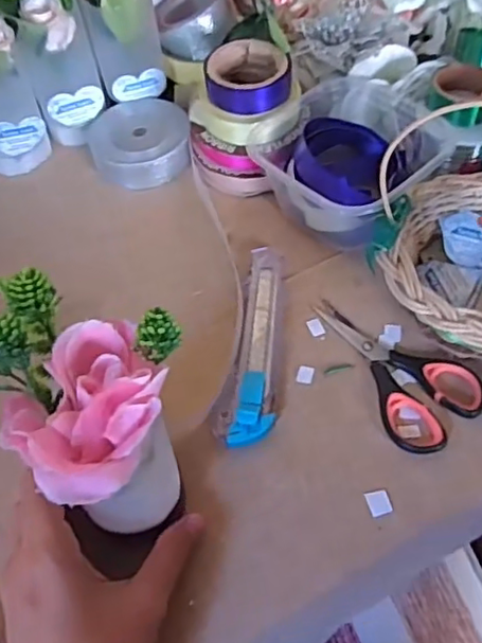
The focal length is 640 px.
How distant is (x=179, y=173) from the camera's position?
0.506 m

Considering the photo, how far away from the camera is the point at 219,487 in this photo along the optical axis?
0.375m

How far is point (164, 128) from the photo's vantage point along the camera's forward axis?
50.7cm

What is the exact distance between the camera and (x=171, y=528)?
0.345 meters

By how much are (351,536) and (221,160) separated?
0.283 metres

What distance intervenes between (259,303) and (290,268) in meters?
0.037

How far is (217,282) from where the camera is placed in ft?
1.456

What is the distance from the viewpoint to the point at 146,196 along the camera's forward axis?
1.676ft

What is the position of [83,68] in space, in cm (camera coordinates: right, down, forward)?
(-13.0, -21.0, 51.2)

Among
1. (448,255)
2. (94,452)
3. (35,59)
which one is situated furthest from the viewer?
(35,59)

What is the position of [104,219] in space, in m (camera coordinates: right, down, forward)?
(-0.109, -0.083, 0.507)

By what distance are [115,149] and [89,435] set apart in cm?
31.0

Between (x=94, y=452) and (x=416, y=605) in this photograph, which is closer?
(x=94, y=452)

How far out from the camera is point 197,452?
391 mm

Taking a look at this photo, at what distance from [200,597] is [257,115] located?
0.312 meters

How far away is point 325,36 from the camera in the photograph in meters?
0.482

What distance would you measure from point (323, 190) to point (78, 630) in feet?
0.941

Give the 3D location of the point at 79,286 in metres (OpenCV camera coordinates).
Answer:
(-0.116, -0.027, 0.462)

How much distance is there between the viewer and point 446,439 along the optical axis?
37.5cm

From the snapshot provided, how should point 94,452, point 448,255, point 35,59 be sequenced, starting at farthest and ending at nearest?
point 35,59
point 448,255
point 94,452

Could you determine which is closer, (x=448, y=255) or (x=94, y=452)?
(x=94, y=452)

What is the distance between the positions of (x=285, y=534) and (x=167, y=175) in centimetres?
28.8
